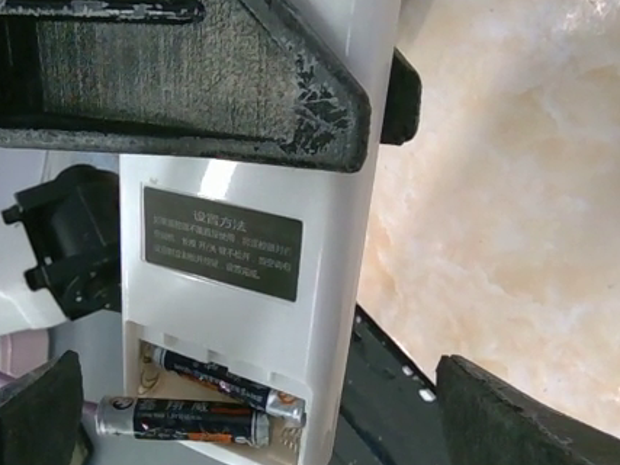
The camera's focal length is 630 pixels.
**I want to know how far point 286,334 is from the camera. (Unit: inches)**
4.9 inches

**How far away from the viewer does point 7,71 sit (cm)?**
12.0 centimeters

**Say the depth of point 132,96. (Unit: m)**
0.114 meters

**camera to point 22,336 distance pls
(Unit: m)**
0.710 meters

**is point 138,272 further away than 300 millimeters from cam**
no

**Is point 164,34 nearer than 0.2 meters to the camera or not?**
yes

